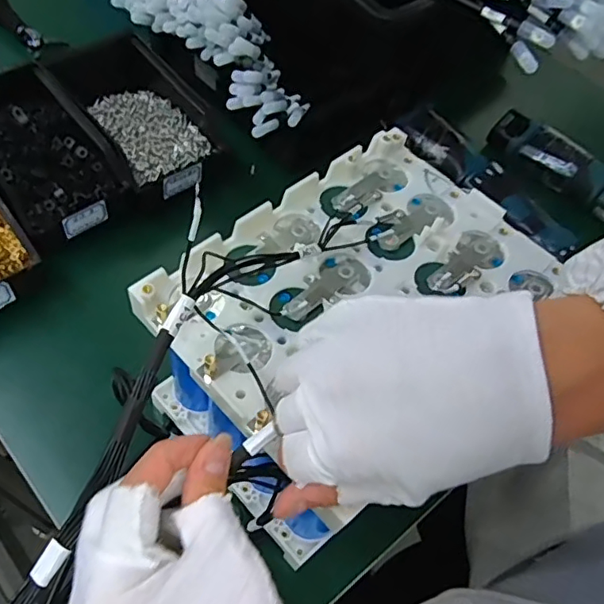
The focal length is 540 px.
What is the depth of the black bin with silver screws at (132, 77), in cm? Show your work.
Edges: (74, 49), (191, 189)
True span ≈ 18.0 cm
Apparent span = √((191 - 74)² + (189 - 49)²) = 182 px
Distance = focal length × true span / apparent span = 540 × 18.0 / 182 = 53.4 cm
